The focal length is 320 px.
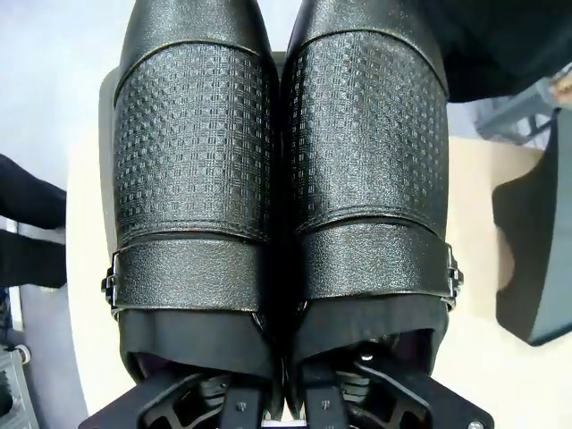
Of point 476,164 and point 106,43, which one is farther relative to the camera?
point 106,43

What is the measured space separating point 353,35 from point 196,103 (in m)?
0.060

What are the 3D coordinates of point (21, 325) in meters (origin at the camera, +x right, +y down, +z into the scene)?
(-1.182, 0.475, 1.042)

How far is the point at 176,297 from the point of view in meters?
0.090

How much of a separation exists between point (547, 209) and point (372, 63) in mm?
275

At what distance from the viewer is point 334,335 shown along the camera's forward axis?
95mm

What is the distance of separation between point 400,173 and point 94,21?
1626 mm

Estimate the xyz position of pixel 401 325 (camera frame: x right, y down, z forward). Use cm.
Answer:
(3.7, 3.3, 9.4)

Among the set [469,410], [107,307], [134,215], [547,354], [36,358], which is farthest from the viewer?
[36,358]

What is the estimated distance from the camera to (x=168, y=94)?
0.324 feet

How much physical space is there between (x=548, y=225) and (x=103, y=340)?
18.38 inches

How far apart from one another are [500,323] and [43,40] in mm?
1902

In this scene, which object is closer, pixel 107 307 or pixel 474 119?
pixel 107 307

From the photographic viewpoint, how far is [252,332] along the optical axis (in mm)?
96

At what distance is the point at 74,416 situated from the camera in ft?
3.451

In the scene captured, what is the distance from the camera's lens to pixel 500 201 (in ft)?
1.054

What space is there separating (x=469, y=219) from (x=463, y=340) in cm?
14.1

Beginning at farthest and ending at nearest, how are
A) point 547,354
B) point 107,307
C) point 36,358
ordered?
1. point 36,358
2. point 547,354
3. point 107,307

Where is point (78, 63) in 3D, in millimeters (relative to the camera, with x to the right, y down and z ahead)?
(-900, -679, 1086)

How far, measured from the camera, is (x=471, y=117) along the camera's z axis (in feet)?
3.915

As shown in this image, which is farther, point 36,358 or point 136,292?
point 36,358

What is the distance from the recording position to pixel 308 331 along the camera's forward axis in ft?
0.327

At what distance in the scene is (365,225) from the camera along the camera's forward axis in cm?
9.8
